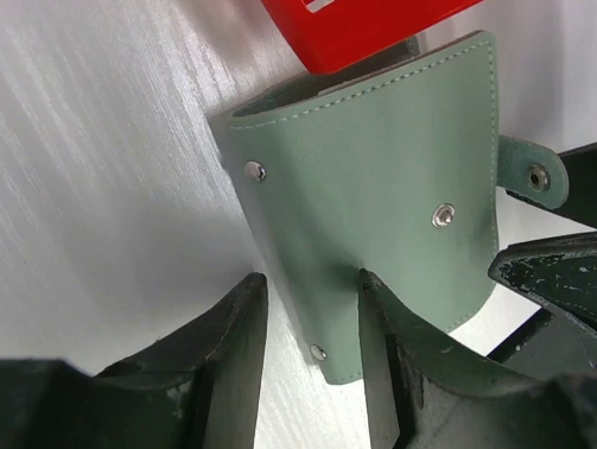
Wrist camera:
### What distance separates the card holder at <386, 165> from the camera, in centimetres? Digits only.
13.5

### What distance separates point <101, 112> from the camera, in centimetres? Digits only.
11.5

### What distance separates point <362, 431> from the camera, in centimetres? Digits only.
20.2

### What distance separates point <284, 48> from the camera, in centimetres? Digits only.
13.5

